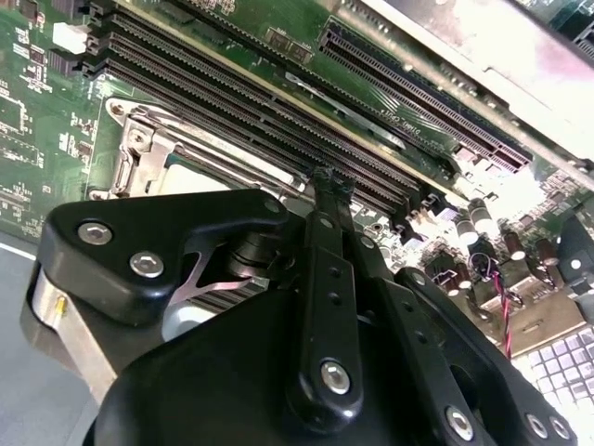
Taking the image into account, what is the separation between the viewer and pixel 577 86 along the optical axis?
60 millimetres

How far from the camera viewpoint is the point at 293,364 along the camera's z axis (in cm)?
6.4

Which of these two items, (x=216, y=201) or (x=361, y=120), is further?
(x=361, y=120)

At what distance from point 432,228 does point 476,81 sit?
0.09 metres

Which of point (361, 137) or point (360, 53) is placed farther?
point (361, 137)

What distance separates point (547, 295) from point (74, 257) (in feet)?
0.64

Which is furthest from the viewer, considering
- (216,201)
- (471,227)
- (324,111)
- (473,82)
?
(471,227)

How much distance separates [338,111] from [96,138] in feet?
0.35

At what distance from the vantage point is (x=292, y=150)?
15.2 centimetres

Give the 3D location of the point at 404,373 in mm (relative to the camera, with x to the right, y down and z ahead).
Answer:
(22, 30, 73)

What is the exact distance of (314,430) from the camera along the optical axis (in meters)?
0.06

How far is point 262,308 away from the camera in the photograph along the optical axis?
0.08 metres

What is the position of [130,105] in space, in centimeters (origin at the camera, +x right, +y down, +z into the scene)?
(-6.6, -4.6, 14.6)

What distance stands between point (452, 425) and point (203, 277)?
69mm

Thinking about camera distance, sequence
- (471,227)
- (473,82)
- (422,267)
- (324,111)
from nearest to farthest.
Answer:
(473,82) → (324,111) → (471,227) → (422,267)

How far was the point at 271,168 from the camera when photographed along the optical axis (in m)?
0.16

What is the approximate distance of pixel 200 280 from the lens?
102mm

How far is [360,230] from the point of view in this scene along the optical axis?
179 mm

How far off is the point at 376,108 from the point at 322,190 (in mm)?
37

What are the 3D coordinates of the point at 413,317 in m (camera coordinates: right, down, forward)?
(0.028, 0.023, 0.087)

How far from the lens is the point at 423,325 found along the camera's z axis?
0.09 meters

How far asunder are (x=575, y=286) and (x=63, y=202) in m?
0.25

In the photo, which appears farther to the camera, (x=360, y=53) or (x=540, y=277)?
(x=540, y=277)
